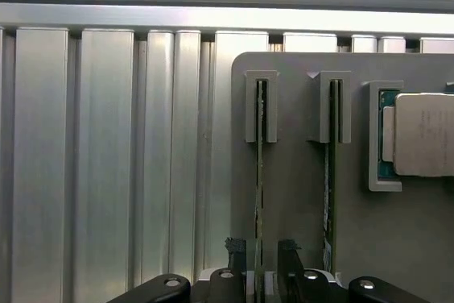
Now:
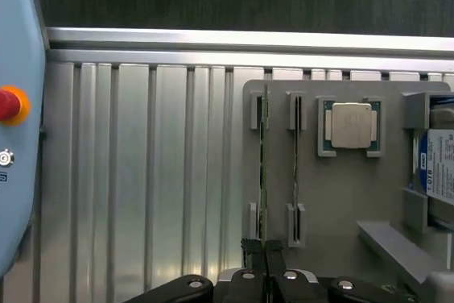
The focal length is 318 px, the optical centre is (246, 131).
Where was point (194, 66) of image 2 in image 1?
[146, 30]
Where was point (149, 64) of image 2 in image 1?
[68, 28]
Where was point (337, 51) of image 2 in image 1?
[396, 4]
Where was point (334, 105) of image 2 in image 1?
[399, 96]
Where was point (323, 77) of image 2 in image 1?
[372, 49]
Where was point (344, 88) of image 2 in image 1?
[412, 66]
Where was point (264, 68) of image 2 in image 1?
[269, 32]
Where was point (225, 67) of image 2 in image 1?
[201, 31]
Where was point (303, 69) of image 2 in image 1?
[338, 35]
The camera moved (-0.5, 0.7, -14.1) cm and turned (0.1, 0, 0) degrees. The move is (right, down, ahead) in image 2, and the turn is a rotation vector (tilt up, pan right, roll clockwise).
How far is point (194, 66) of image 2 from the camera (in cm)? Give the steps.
In image 1: (146, 30)
Lens distortion: small
Corrected for the turn = (146, 30) rotated by (-0.1, 0, 0) degrees = (146, 31)
Parallax in x = 146 − 194 = -48 px
Pixels from centre = 146 − 246 = -100 px
Depth = (focal length × move right − pixels from centre × move ahead) ÷ parallax = (318 × (-0.5) − (-100) × (-14.1)) ÷ (-48) = (-159 − 1410) ÷ (-48) = -1569 ÷ (-48) = 32.7 cm
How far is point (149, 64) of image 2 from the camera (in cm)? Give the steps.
In image 1: (68, 28)
Lens distortion: small
Corrected for the turn = (68, 28) rotated by (-0.1, 0, 0) degrees = (68, 29)
Parallax in x = 68 − 149 = -81 px
Pixels from centre = 68 − 246 = -178 px
Depth = (focal length × move right − pixels from centre × move ahead) ÷ parallax = (318 × (-0.5) − (-178) × (-14.1)) ÷ (-81) = (-159 − 2509.8) ÷ (-81) = -2668.8 ÷ (-81) = 32.9 cm
